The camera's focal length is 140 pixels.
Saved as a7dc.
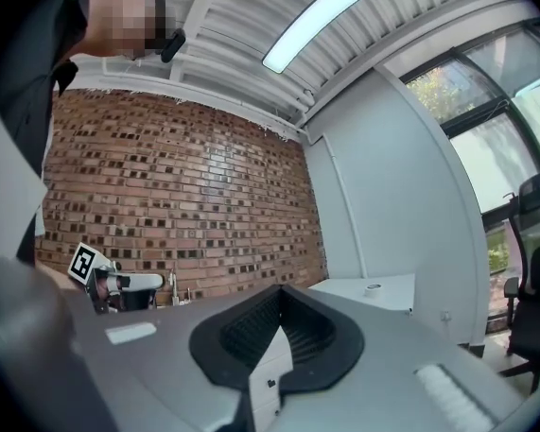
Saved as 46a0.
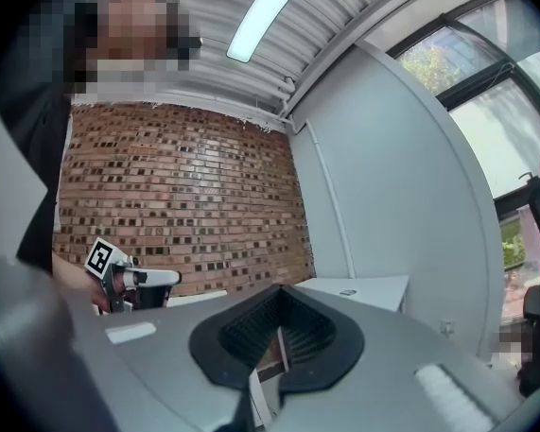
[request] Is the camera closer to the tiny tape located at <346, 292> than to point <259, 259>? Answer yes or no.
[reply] Yes
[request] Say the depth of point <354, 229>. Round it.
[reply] 38 inches
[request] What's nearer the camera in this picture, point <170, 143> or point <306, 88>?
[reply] Point <170, 143>
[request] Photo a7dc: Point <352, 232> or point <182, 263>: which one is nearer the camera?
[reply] Point <182, 263>
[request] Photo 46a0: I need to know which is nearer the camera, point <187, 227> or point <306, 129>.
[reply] Point <187, 227>
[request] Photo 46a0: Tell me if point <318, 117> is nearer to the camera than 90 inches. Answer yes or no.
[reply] Yes
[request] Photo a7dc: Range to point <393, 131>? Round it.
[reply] 34 inches
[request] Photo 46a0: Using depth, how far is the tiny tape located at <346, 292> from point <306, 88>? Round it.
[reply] 78 inches
